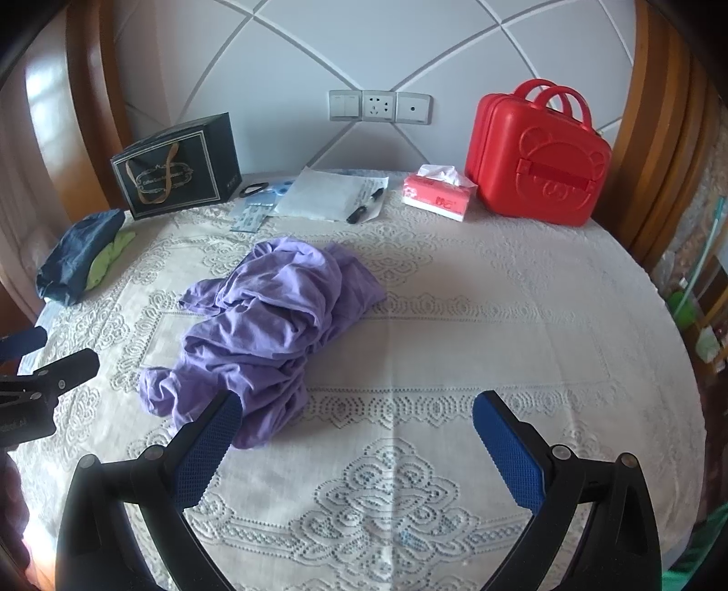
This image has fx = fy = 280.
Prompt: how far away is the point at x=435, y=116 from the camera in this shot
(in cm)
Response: 57.5 cm

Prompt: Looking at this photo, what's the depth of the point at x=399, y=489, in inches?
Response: 8.3 in

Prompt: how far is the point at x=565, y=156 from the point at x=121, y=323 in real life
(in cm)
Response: 79.5 cm

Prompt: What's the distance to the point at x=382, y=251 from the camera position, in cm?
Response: 40.6 cm

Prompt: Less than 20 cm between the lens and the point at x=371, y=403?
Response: no

